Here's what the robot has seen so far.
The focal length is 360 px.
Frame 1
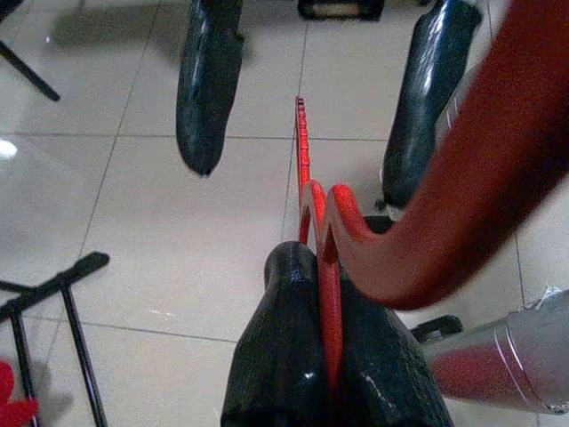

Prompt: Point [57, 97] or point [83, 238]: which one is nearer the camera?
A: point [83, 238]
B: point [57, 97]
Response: A: point [83, 238]

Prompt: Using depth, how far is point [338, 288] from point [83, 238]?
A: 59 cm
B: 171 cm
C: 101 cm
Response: C: 101 cm

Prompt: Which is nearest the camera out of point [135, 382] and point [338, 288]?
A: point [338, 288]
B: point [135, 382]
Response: A: point [338, 288]

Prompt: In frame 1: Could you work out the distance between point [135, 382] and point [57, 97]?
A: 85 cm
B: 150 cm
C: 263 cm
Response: A: 85 cm

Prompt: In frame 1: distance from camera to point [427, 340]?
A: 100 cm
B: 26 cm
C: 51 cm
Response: C: 51 cm

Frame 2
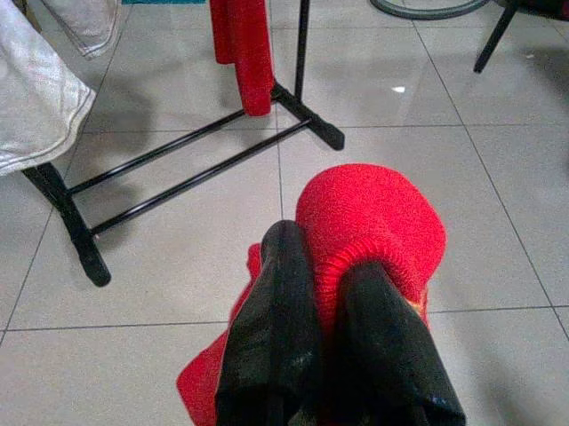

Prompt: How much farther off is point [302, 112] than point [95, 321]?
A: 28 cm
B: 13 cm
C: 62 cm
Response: A: 28 cm

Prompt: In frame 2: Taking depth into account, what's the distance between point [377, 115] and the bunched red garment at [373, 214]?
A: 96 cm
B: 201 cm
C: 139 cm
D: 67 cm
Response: A: 96 cm

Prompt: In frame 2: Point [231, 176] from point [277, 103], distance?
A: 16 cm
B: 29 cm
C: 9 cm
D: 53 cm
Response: B: 29 cm

